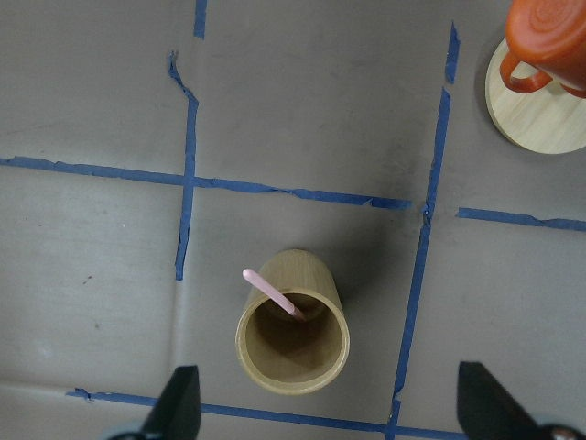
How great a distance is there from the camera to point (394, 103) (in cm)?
40.0

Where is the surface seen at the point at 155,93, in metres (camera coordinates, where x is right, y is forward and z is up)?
(-0.136, 0.403, 0.117)

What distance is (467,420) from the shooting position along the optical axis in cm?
13.8

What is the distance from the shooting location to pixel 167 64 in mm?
399

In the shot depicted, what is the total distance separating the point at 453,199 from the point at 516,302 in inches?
4.96

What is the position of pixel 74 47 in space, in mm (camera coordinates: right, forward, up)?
(-211, 398, 161)

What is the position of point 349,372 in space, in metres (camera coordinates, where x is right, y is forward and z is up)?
(0.053, 0.443, -0.162)

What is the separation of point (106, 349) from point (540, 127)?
483mm

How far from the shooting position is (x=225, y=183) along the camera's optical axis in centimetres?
41.5

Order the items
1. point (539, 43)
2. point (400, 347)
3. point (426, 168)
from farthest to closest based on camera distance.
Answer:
point (400, 347)
point (426, 168)
point (539, 43)

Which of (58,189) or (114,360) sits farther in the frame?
(114,360)

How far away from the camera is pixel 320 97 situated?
15.77 inches

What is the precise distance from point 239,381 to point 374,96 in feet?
1.05

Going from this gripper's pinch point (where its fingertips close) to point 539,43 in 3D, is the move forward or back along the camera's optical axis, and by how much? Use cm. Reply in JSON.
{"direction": "forward", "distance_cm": 9.1}

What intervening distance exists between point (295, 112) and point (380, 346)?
25.2 centimetres

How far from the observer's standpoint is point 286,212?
1.372 ft

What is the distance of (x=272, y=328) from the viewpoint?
1.294 ft

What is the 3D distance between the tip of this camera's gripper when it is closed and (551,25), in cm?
23.5

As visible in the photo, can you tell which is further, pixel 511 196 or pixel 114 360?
pixel 114 360

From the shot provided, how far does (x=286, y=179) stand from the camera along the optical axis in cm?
41.3

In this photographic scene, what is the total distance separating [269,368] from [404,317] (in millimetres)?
169

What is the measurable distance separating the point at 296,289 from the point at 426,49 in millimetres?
257

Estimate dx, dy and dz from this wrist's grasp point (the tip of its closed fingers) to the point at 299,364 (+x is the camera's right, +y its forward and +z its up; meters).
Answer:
(-0.010, 0.182, -0.059)

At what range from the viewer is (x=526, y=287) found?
0.42m

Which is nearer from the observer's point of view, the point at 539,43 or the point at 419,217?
the point at 539,43

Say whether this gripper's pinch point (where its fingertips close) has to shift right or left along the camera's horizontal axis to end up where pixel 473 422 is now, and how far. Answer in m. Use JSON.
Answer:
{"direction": "right", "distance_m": 0.044}

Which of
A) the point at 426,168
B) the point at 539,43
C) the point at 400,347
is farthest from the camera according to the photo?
the point at 400,347
